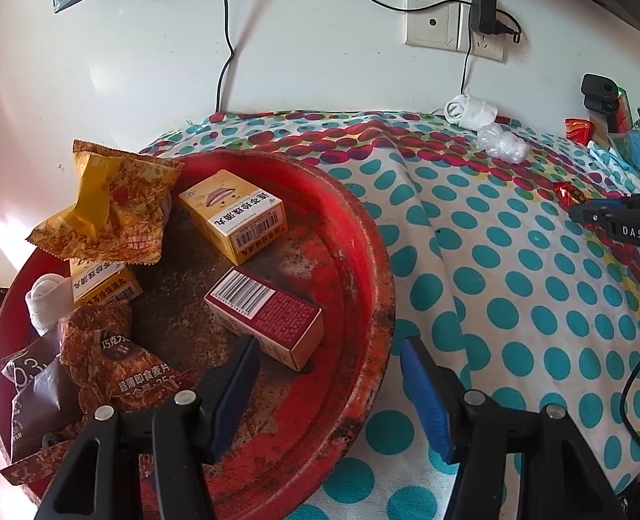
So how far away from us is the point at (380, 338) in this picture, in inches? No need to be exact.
That's 5in.
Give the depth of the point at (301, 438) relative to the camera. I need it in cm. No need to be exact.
Close to 13cm.
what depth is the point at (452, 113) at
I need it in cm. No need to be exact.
I'd say 37cm.
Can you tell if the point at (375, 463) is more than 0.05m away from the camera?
Yes
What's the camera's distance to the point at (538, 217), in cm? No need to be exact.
Close to 23cm.
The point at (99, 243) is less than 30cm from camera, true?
Yes
